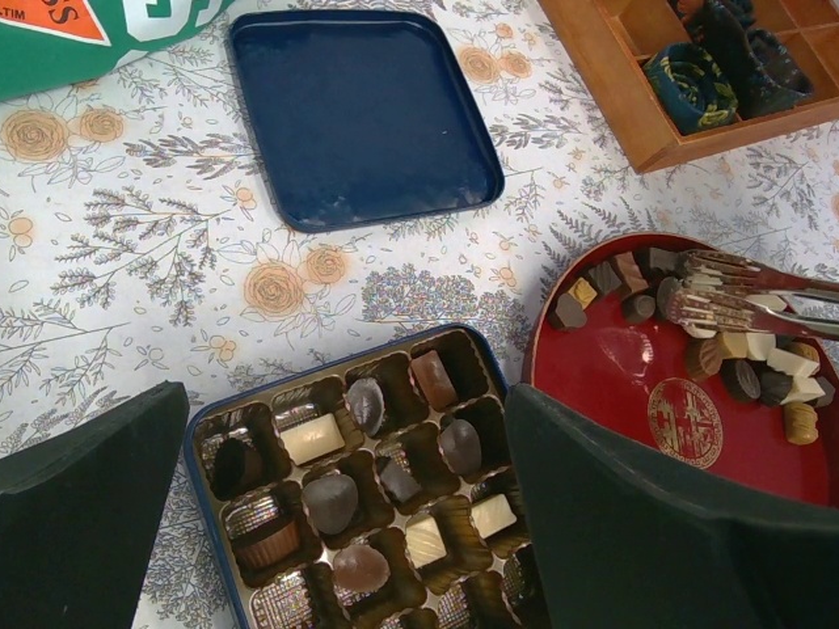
**Which is nearer to the fingertips of the gripper, the chocolate @ (329, 494) or the blue-rimmed box @ (476, 583)?**
Closer one's the chocolate.

**Is the red plate @ (607, 366) right of the gripper or left of it?**
Should be right.

